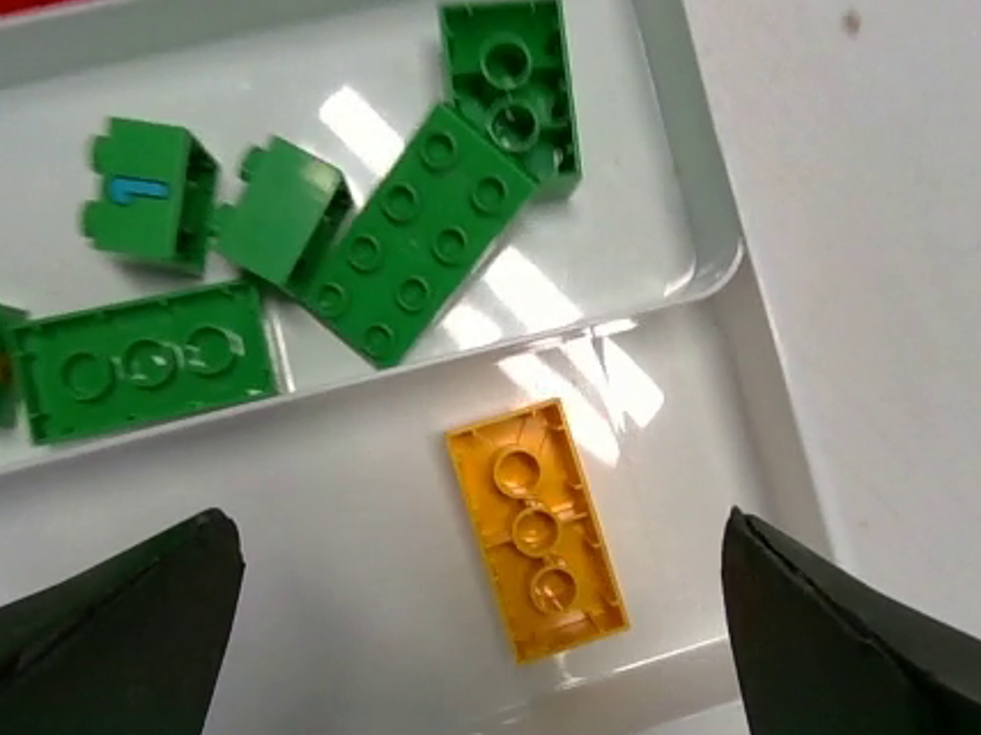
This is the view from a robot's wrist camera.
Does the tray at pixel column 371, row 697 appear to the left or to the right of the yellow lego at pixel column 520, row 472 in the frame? left
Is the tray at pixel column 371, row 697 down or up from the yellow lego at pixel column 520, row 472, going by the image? down
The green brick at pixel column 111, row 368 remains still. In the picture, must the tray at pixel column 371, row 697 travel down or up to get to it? up
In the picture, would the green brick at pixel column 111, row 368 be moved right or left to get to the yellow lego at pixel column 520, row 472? right
